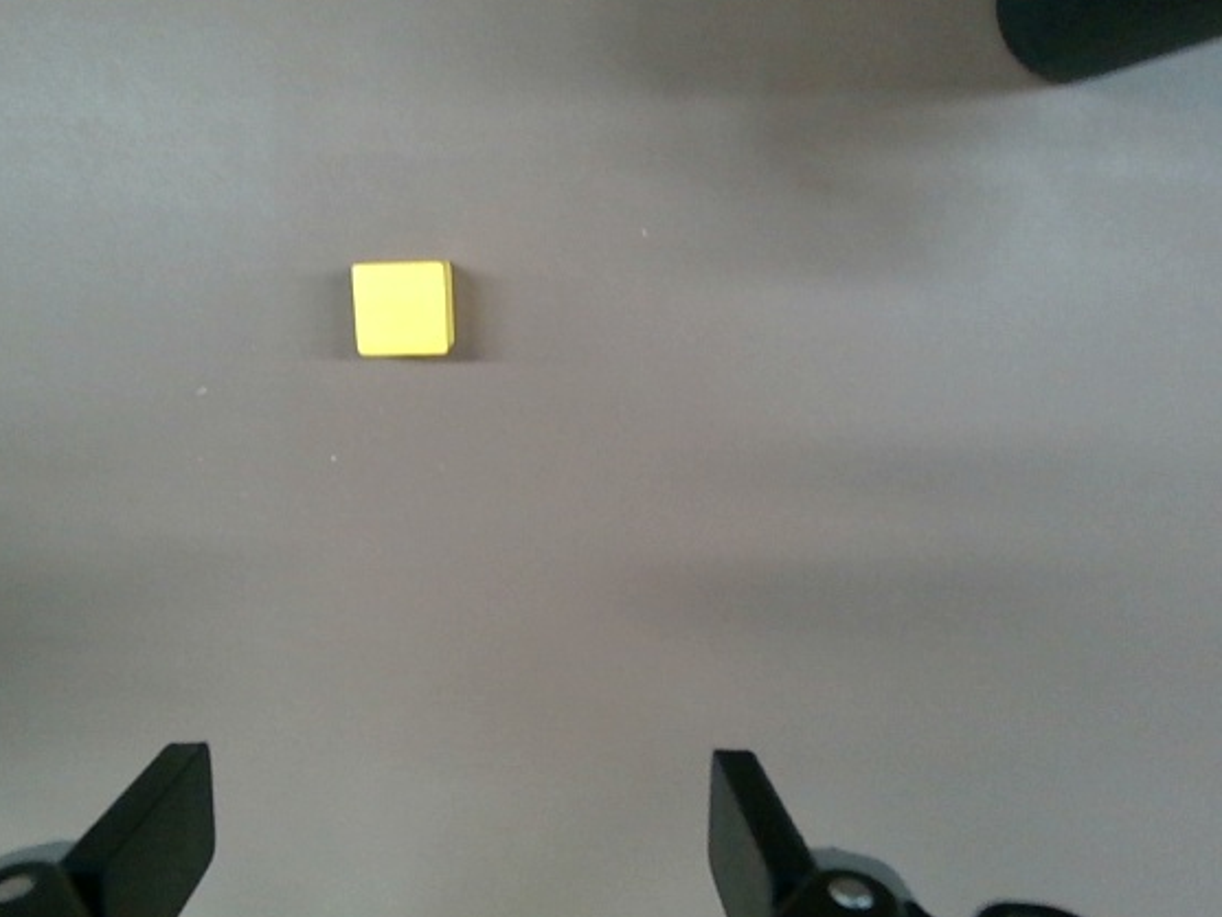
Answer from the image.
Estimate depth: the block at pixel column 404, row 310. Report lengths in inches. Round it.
18 inches.
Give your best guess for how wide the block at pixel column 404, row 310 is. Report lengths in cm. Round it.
6 centimeters.
